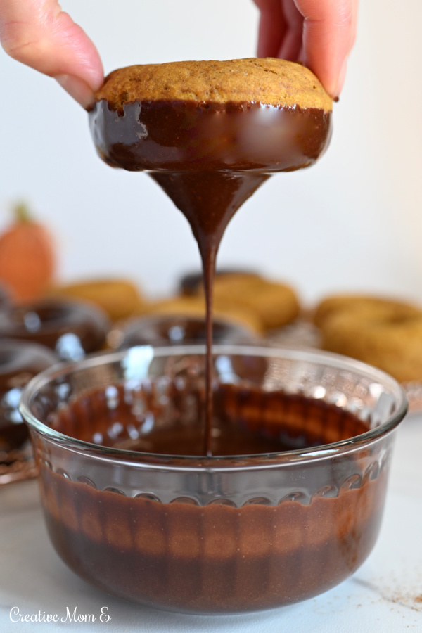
Which is farther out, the donut seen at <212, 117> or point <94, 386>? Out of the donut seen at <212, 117> and point <94, 386>, the one further from the camera is point <94, 386>.
Range to point <323, 30>? Point <323, 30> lies at roughly 14.6 inches from the camera.
Find the depth of the bowl rim seen at <216, 461>. The bowl rim seen at <216, 461> lies at roughly 13.8 inches from the camera.
Work out how far point <343, 516> is from the camera's viewpoint. Along the camera's viewing axis, point <343, 516> is 14.3 inches out.
Give the depth of point <177, 131> relative to the camera. In this image, the depth of point <177, 131> is roughly 13.8 inches.
